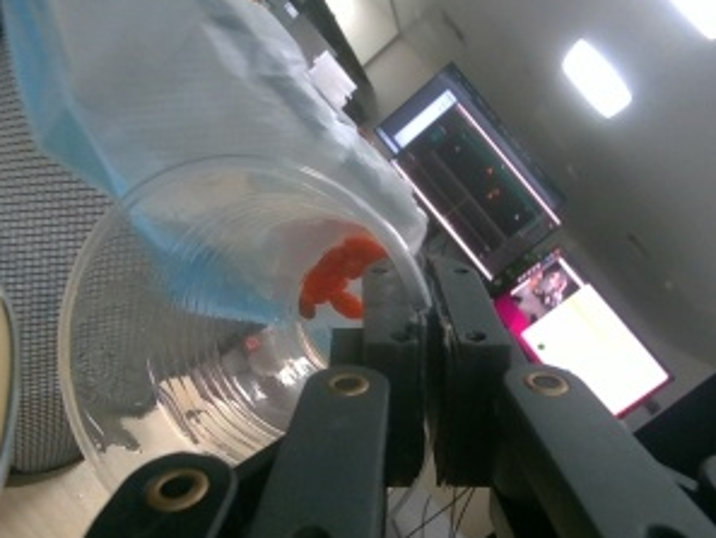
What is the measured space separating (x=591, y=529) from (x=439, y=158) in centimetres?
188.7

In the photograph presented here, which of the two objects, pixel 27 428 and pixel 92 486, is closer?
pixel 27 428

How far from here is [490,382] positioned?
75 mm

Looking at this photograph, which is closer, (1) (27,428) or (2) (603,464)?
(2) (603,464)

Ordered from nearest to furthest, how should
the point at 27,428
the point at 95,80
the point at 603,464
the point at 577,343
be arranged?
the point at 603,464 → the point at 95,80 → the point at 27,428 → the point at 577,343

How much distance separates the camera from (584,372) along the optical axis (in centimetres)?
175.4

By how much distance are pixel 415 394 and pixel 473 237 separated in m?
1.832

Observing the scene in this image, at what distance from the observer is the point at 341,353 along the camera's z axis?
0.288 feet

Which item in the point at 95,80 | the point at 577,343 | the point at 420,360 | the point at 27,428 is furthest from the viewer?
the point at 577,343

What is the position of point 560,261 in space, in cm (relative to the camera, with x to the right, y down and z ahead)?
(69.0, -2.5, 177.2)

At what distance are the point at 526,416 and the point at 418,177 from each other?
186.6cm

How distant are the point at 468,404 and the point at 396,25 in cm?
472.1

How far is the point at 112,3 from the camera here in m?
0.165

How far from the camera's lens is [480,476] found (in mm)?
79

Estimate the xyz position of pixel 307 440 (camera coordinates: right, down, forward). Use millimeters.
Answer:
(-6, 20, 60)

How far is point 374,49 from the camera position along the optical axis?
4.357 meters

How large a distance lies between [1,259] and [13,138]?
2.12 inches

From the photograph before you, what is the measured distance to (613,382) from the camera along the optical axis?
5.682ft

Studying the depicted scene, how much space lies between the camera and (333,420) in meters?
0.064

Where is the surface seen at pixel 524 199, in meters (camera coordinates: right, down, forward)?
(0.581, -0.244, 1.817)

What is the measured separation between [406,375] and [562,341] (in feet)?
6.029

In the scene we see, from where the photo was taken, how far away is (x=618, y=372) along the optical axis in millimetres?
1728

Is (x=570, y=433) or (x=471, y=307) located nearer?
(x=570, y=433)
